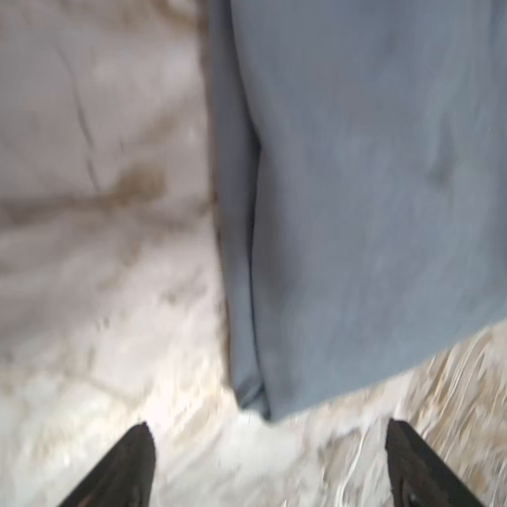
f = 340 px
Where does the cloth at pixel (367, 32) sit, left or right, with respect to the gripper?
right
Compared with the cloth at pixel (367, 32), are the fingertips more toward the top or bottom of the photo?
bottom
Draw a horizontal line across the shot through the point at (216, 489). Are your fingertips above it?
yes
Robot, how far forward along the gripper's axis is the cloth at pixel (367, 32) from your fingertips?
10.3 cm
